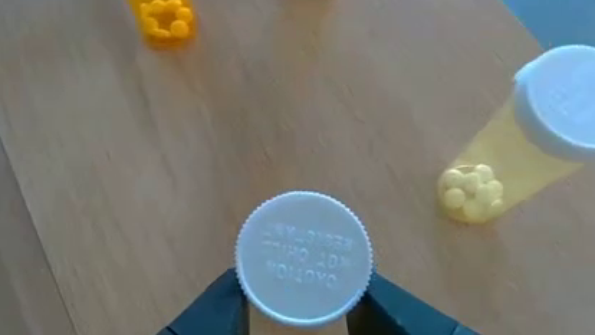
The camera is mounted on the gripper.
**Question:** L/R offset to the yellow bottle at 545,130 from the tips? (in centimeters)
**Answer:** 5.0 centimeters right

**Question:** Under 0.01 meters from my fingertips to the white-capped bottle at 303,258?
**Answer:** No

